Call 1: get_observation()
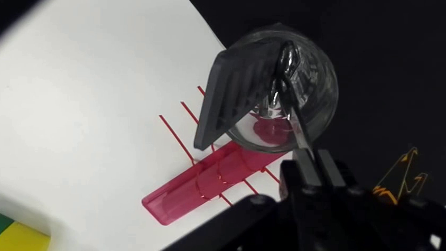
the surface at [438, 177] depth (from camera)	35.1 cm
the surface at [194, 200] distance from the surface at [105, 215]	13.0 cm
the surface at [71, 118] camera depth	39.3 cm
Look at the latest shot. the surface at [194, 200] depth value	38.0 cm
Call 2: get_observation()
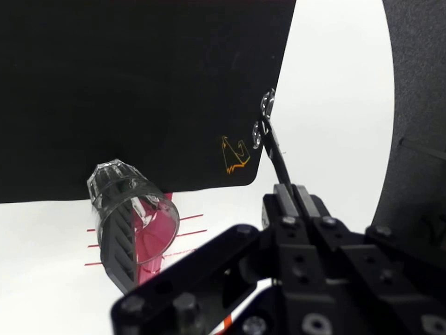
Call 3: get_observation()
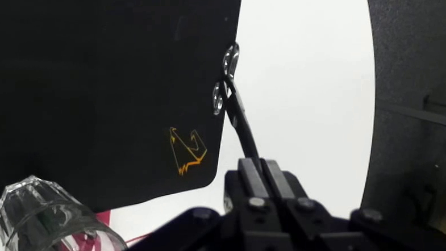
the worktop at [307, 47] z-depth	53.5 cm
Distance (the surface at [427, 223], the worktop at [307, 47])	295.4 cm
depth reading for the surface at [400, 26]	214.5 cm
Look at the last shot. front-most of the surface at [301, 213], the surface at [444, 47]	The surface at [301, 213]
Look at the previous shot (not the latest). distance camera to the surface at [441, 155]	185.1 cm
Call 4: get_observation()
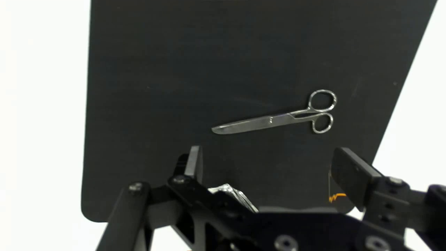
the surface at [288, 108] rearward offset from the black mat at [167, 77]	5.2 cm
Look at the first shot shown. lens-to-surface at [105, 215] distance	44.0 cm
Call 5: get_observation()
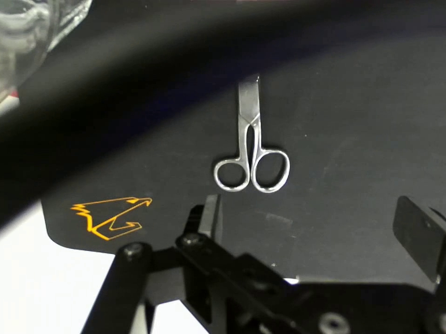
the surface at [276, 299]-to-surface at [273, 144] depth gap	13.7 cm
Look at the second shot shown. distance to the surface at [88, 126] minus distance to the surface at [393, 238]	24.1 cm
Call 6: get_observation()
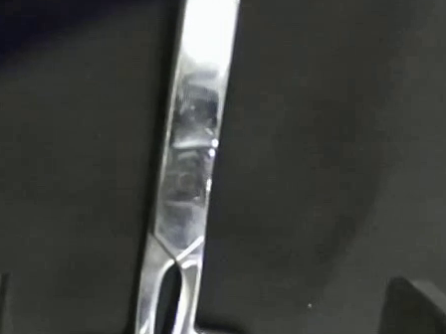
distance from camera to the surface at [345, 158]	17.3 cm
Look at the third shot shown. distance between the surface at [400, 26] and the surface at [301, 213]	226.9 cm
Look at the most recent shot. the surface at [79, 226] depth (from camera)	16.4 cm
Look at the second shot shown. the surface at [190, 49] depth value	38.4 cm
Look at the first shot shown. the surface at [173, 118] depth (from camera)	37.4 cm
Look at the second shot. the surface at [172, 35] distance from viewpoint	36.7 cm
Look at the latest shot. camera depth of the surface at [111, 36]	15.1 cm
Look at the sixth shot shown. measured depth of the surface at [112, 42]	15.1 cm
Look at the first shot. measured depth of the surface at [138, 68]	35.9 cm
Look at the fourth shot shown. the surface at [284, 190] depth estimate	30.8 cm
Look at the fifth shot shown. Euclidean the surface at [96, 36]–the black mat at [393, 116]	18.5 cm
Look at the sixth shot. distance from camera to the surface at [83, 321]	17.3 cm
